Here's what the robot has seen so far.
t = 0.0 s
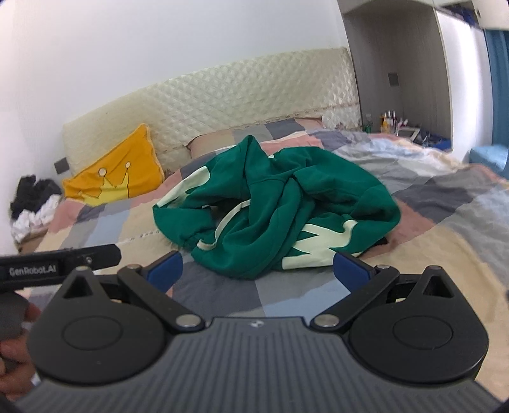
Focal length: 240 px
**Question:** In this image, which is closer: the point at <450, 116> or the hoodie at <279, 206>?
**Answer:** The closer one is the hoodie at <279, 206>.

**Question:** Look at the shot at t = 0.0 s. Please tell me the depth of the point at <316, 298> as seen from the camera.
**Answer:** Looks like 34 centimeters.

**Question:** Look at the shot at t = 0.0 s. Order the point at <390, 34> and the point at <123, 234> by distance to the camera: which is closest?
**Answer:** The closer one is the point at <123, 234>.

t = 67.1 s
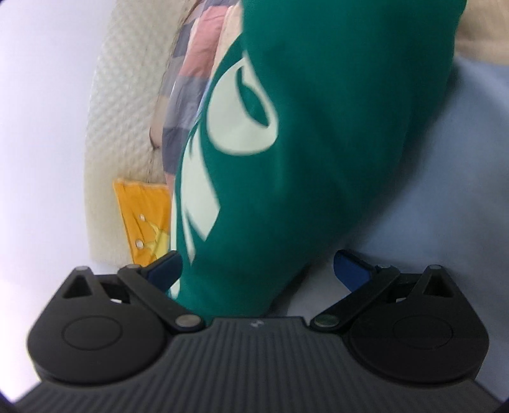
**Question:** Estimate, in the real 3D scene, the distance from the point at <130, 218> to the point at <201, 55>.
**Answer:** Around 81 centimeters, point to point.

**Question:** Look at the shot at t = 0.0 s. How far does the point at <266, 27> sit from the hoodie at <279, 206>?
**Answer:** Roughly 117 centimeters.

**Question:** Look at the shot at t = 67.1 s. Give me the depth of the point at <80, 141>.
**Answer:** About 94 centimeters from the camera.

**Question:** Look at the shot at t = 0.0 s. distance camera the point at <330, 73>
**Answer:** That's 118 centimeters.

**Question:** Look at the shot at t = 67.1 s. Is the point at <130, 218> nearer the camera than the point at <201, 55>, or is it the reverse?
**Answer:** The point at <201, 55> is closer.

